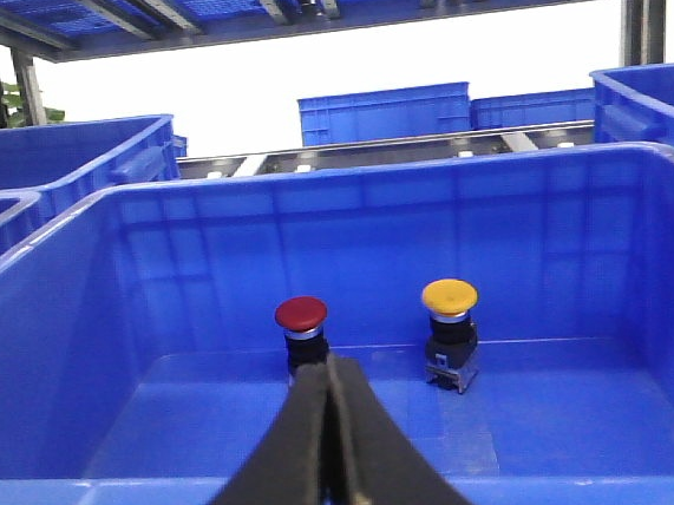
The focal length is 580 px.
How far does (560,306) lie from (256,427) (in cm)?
25.7

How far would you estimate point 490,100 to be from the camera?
1.788 m

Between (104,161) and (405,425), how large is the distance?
381mm

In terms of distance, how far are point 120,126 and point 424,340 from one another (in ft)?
1.722

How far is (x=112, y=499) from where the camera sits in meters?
0.162

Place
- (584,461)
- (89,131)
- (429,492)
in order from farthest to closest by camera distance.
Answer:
(89,131), (584,461), (429,492)

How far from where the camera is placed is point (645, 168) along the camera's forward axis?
1.377 ft

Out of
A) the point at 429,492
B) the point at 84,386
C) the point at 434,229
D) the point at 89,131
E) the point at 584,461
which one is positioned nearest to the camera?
the point at 429,492

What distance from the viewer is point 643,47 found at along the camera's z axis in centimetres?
181.7

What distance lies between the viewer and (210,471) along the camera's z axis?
0.394 meters

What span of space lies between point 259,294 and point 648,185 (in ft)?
1.000

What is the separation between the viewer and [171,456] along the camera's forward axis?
41.0 centimetres

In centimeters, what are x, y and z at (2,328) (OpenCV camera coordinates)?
(-18.9, 4.3, 32.6)

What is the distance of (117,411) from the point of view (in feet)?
1.468

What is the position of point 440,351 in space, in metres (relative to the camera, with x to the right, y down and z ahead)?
(0.076, 0.072, 0.432)

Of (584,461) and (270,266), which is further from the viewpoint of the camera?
(270,266)

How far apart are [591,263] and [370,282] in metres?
0.171

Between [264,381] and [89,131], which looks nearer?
[264,381]

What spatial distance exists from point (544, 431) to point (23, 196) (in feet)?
1.433

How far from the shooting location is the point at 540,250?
45.6 centimetres

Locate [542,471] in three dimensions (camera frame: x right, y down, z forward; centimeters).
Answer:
(12.8, 13.7, 37.3)

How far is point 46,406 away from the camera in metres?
0.360

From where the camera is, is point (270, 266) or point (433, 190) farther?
point (270, 266)
